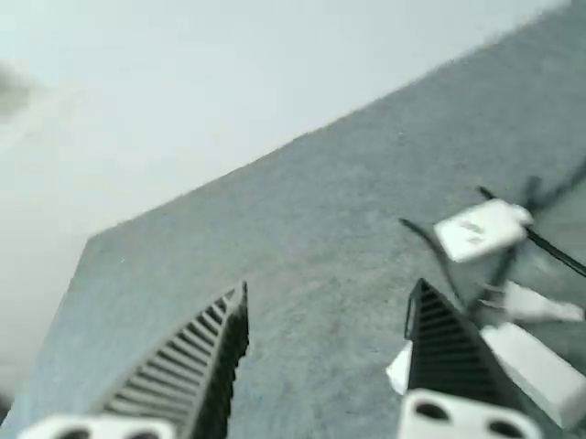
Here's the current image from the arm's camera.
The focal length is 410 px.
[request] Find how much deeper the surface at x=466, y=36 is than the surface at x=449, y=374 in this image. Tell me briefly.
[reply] The surface at x=466, y=36 is farther from the camera than the surface at x=449, y=374 by 37.7 centimetres.
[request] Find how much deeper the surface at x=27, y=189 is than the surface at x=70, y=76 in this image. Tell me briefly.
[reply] The surface at x=27, y=189 is farther from the camera than the surface at x=70, y=76 by 10.9 centimetres.
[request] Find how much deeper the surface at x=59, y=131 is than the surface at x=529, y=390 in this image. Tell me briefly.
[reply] The surface at x=59, y=131 is farther from the camera than the surface at x=529, y=390 by 31.6 centimetres.
